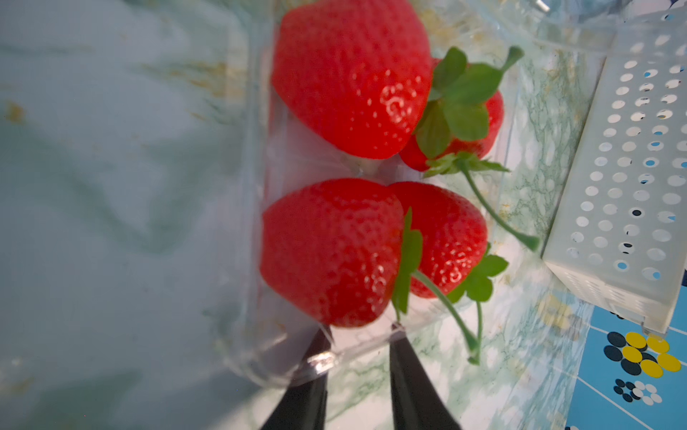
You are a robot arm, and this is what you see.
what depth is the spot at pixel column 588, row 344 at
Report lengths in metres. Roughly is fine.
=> 0.55 metres
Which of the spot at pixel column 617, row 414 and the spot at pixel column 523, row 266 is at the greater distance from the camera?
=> the spot at pixel column 617, row 414
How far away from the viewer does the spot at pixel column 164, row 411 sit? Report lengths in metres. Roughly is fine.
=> 0.07 metres
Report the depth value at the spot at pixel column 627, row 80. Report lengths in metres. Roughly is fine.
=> 0.23 metres
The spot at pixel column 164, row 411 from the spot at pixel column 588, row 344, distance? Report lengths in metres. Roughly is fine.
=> 0.80 metres
